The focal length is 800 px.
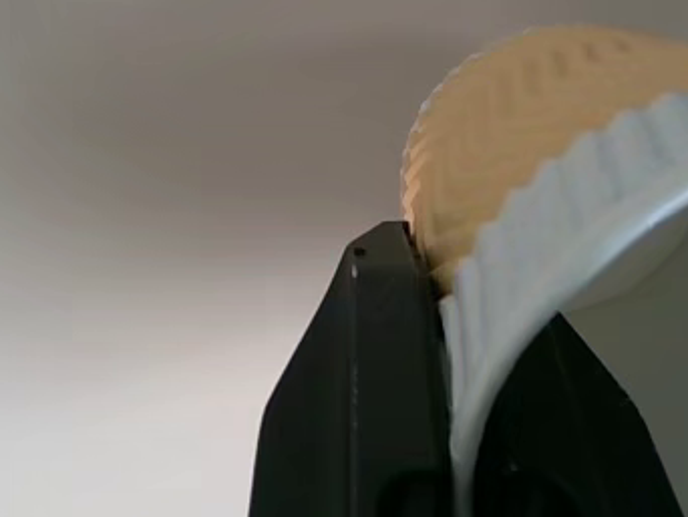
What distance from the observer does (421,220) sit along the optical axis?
3.57 inches

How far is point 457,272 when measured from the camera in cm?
7.2

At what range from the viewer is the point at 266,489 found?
6.1 cm

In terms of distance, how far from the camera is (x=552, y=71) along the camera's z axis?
0.098 m

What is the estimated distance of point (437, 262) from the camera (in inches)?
3.10

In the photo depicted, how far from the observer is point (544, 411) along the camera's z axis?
0.064 metres
